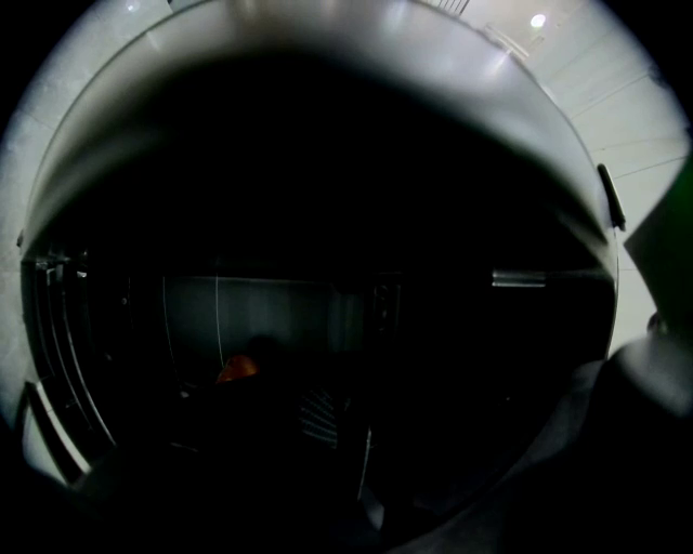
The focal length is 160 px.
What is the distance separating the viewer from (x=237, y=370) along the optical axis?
213mm

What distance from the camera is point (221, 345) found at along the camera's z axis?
9.23 inches

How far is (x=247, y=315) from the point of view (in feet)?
0.84

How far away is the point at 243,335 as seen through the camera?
0.823ft

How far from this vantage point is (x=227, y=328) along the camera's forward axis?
9.52 inches
